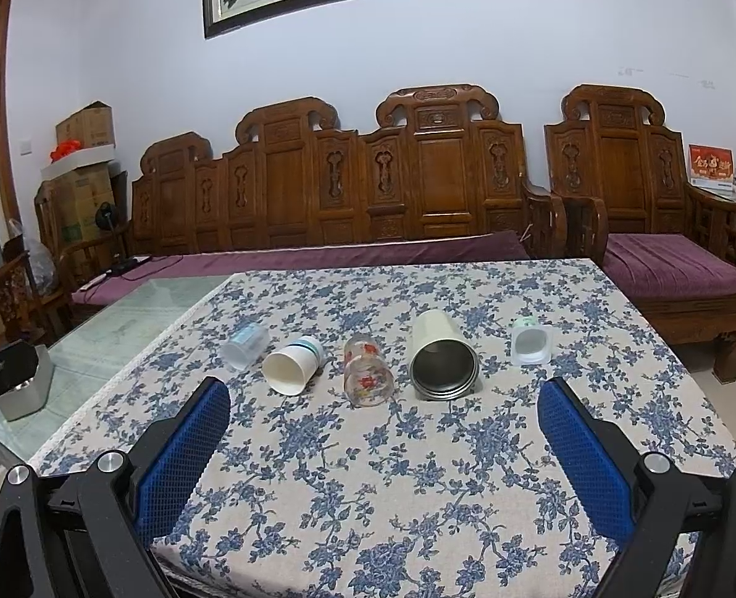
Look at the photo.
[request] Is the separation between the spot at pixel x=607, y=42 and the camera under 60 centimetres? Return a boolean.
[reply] False
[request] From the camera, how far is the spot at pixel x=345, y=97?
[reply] Approximately 153.6 centimetres
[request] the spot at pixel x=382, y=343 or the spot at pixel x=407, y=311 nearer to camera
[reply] The spot at pixel x=382, y=343
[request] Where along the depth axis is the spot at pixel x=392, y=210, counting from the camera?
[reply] Approximately 158.0 centimetres
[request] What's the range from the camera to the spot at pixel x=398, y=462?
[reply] Approximately 40.3 centimetres
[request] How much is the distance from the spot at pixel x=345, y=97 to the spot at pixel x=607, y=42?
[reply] Approximately 124.8 centimetres
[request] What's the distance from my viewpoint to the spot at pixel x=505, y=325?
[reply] Approximately 64.0 centimetres
